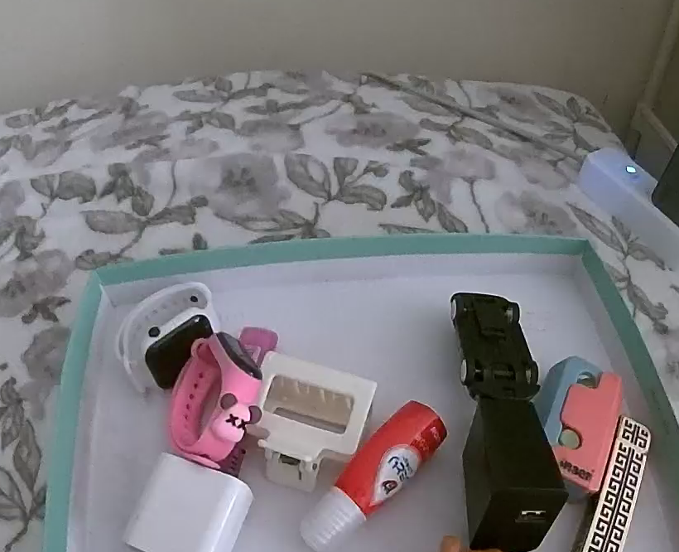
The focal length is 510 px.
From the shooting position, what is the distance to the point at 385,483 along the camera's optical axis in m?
0.189

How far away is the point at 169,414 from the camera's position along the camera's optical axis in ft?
0.752

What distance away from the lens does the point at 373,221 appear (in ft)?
1.089

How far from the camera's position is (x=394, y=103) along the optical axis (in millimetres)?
450

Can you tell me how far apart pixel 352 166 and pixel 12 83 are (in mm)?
447

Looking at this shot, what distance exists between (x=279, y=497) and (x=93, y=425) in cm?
10.3

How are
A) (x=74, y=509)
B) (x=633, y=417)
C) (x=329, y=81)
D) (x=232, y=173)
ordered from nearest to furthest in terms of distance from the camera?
1. (x=74, y=509)
2. (x=633, y=417)
3. (x=232, y=173)
4. (x=329, y=81)

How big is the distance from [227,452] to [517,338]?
5.64 inches

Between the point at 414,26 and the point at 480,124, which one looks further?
the point at 414,26

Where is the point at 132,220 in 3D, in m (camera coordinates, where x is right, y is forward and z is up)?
(-0.140, 0.333, 0.044)

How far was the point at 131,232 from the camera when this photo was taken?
0.326 m

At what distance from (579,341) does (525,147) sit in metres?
0.208

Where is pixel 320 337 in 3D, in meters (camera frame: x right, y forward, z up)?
(-0.010, 0.262, -0.032)

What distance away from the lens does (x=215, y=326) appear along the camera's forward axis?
0.251 m

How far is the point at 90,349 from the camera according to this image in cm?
24.3

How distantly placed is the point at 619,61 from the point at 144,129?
0.515 metres

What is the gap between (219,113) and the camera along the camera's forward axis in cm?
43.6

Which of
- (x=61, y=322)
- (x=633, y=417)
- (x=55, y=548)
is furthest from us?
(x=61, y=322)

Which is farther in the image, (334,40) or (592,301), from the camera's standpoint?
(334,40)

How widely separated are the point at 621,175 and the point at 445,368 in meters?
0.233

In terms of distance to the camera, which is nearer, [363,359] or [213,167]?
[363,359]

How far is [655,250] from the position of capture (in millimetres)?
334

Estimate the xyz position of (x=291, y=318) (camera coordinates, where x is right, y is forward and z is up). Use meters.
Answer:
(-0.025, 0.270, -0.023)
